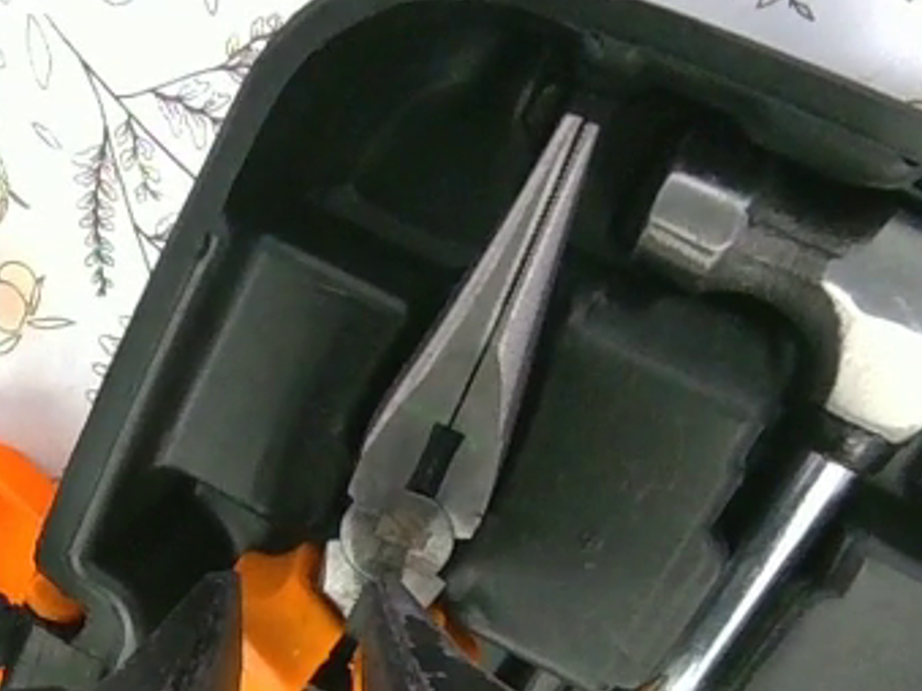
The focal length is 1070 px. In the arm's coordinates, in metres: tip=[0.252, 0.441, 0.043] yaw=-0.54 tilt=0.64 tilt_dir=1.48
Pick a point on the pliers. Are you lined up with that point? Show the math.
Pliers: pixel (439, 436)
Spot straight below the gripper: (315, 578)
Offset right in the picture: about 0.017 m
Offset up in the picture: about 0.022 m
Picture right, in the arm's axes = (cos(yaw), sin(yaw)) = (cos(-0.54), sin(-0.54)) = (0.858, -0.514)
Picture up, in the arm's axes = (-sin(yaw), cos(yaw)) = (0.514, 0.858)
Move = offset right * picture right + offset up * picture up = 0.017 * (0.858, -0.514) + 0.022 * (0.514, 0.858) = (0.026, 0.010) m
New position = tip + move = (0.252, 0.441) + (0.026, 0.010) = (0.278, 0.451) m
Distance to move = sqrt(0.026^2 + 0.010^2) = 0.028 m
Lined up (within 0.02 m)? 0.028 >= 0.02, so no
